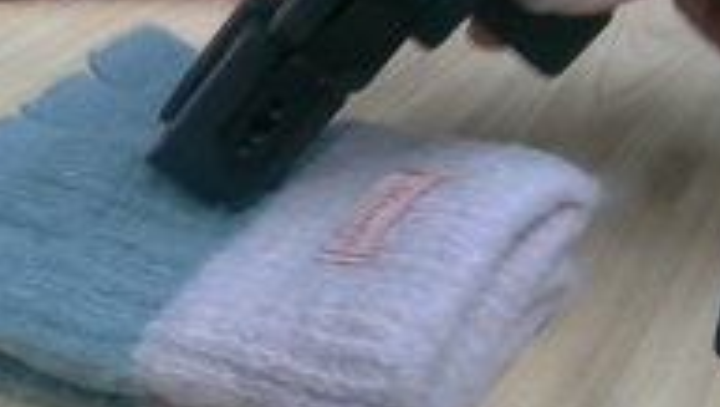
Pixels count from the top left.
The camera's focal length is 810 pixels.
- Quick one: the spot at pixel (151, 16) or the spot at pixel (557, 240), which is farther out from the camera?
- The spot at pixel (151, 16) is further.
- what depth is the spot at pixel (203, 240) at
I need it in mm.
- Estimated at 162 millimetres.
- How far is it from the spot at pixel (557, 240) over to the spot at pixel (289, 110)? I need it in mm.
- It comes to 55 millimetres.
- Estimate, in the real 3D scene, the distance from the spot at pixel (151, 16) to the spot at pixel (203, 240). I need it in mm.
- Best guess: 163 millimetres.
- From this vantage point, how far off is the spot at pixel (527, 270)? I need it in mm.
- Approximately 147 millimetres.
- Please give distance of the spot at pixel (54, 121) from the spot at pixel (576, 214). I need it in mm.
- About 131 millimetres.
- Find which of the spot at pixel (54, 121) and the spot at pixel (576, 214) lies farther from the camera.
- The spot at pixel (54, 121) is the more distant one.
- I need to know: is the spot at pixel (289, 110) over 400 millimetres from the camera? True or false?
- False
